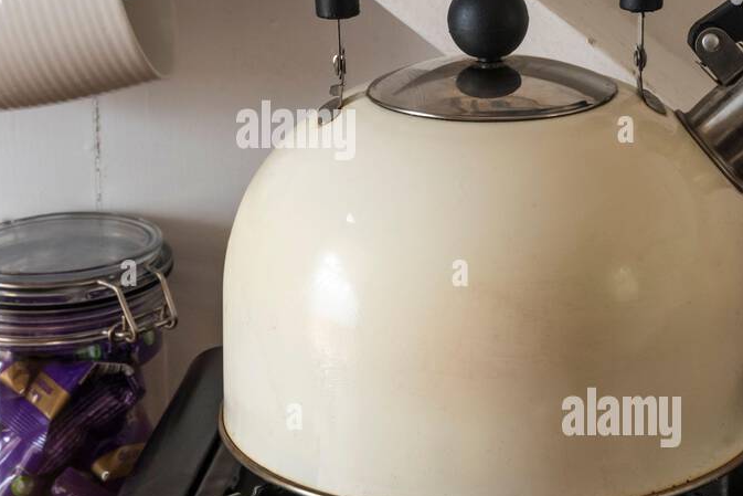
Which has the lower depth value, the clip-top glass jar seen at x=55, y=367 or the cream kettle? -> The cream kettle is closer to the camera.
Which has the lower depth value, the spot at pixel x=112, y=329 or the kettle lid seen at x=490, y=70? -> The kettle lid seen at x=490, y=70 is closer to the camera.
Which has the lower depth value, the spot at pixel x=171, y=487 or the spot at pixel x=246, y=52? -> The spot at pixel x=171, y=487 is closer to the camera.
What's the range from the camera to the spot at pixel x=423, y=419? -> The depth is 29.1 inches.
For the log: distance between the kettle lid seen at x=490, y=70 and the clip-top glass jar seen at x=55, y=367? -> Roughly 9.6 inches in a straight line.
